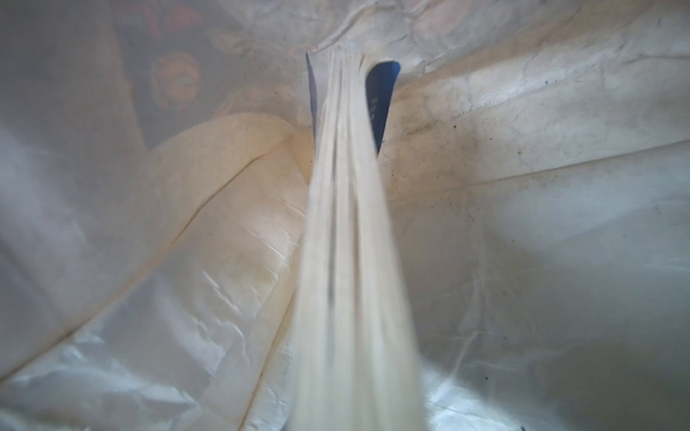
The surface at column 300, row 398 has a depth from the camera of 7.0 centimeters.
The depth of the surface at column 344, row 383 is 7.3 centimeters.
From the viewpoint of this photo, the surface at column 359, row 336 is 7.0 centimeters away.
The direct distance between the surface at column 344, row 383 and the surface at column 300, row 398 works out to 1.3 centimeters.
